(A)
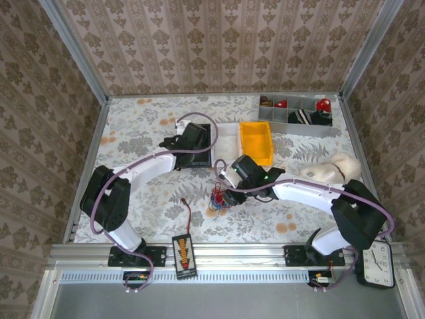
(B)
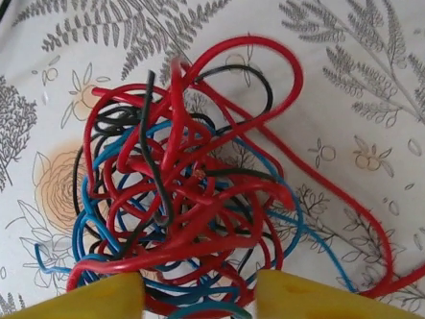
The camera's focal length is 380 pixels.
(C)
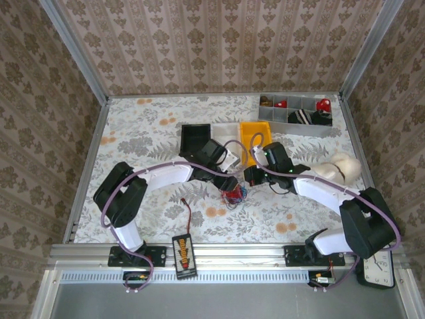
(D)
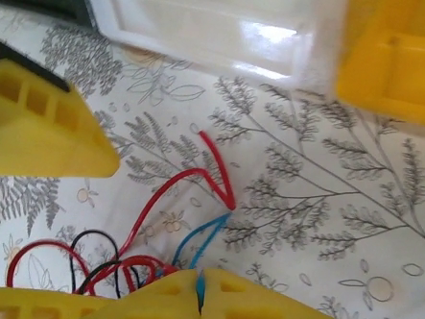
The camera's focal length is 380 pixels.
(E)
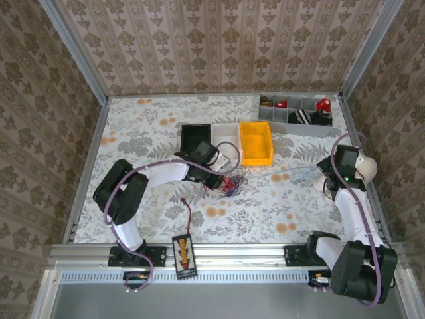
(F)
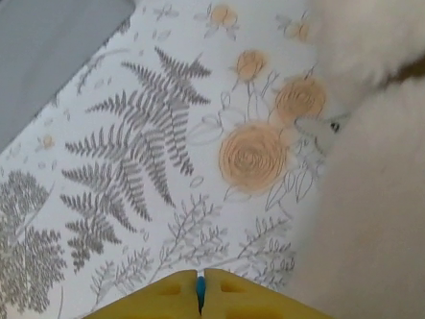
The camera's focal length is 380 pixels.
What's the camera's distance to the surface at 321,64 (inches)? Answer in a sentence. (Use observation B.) The distance from the camera to the surface at 321,64 is 5.9in.
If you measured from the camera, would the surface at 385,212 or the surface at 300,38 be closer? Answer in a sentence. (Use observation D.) Measured from the camera, the closer of the surface at 385,212 and the surface at 300,38 is the surface at 300,38.
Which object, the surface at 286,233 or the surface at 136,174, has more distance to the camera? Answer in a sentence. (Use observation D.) Looking at the surface at 286,233 and the surface at 136,174, the one further back is the surface at 136,174.
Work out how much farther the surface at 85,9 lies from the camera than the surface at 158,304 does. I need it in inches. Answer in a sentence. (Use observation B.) Subtracting the depth of the surface at 158,304 from that of the surface at 85,9 gives 2.6in.
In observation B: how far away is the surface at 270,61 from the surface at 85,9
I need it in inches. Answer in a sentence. The direct distance between the surface at 85,9 and the surface at 270,61 works out to 3.5in.
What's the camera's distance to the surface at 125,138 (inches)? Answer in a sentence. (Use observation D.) The range from the camera to the surface at 125,138 is 8.3in.
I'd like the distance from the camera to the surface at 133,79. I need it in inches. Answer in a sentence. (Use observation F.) The distance from the camera to the surface at 133,79 is 10.2in.
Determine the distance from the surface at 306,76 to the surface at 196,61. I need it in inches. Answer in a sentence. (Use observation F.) Measured point to point, the surface at 306,76 and the surface at 196,61 are 2.8in apart.
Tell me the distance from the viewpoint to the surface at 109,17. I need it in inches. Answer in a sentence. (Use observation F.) The surface at 109,17 is at a depth of 10.2in.
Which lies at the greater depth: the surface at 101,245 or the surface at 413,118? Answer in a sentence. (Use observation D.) Between the surface at 101,245 and the surface at 413,118, the object deeper in the scene is the surface at 101,245.
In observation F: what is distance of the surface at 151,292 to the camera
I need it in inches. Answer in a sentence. From where the picture was taken, the surface at 151,292 is about 3.1in away.
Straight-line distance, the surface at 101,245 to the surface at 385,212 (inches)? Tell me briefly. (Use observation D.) Straight-line distance, the surface at 101,245 to the surface at 385,212: 5.6in.
